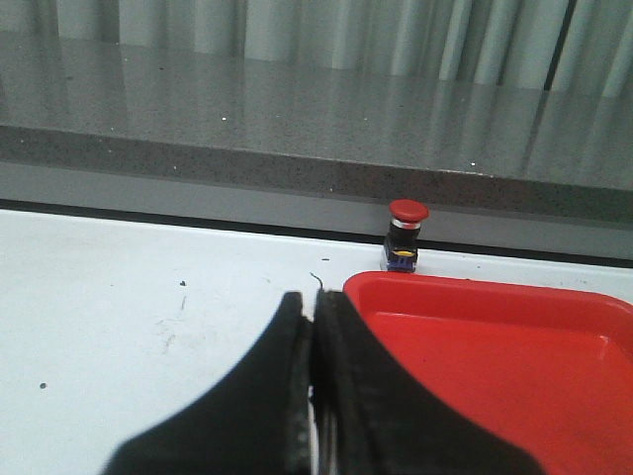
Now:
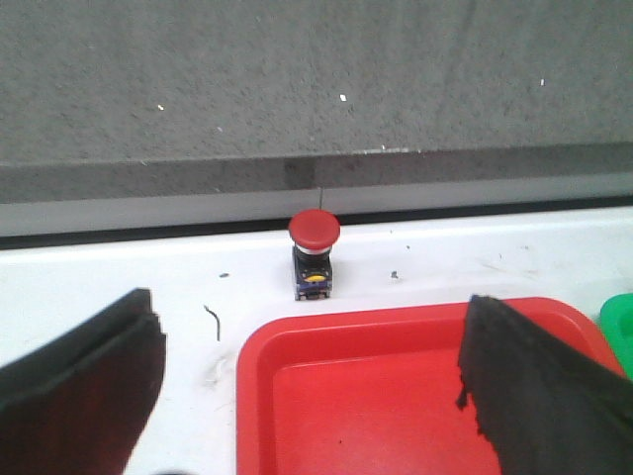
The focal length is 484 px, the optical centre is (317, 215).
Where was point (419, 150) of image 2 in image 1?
[492, 176]
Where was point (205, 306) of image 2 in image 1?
[310, 272]
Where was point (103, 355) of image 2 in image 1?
on the gripper
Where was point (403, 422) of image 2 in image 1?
[478, 359]
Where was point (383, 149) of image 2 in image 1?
[463, 171]
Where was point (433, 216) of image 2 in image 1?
[500, 253]
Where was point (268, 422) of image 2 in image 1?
hidden
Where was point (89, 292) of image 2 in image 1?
[220, 252]
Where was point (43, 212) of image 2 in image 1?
[198, 193]
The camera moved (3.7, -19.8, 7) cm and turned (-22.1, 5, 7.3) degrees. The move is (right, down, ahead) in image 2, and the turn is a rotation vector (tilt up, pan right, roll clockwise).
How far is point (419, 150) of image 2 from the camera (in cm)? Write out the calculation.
Same point in image 1: (492, 176)
Lens distortion: small
Without the rotation = (492, 176) rotated by (22.1, -5, -7.3) degrees = (444, -47)
Shift in y = -47 - 150 = -197 px
Pixels from centre = -47 - 215 = -262 px
Depth = (focal length * move down - pixels from centre * move ahead) / shift = (484 * (-19.8) - (-262) * 7) / (-197) = (-9583.2 - (-1834)) / (-197) = -7749.2 / (-197) = 39.3 cm
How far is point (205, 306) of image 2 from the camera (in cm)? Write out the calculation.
Same point in image 1: (310, 272)
Lens distortion: small
Without the rotation = (310, 272) rotated by (22.1, -5, -7.3) degrees = (262, 85)
Shift in y = 85 - 306 = -221 px
Pixels from centre = 85 - 215 = -130 px
Depth = (focal length * move down - pixels from centre * move ahead) / shift = (484 * (-19.8) - (-130) * 7) / (-221) = (-9583.2 - (-910)) / (-221) = -8673.2 / (-221) = 39.2 cm
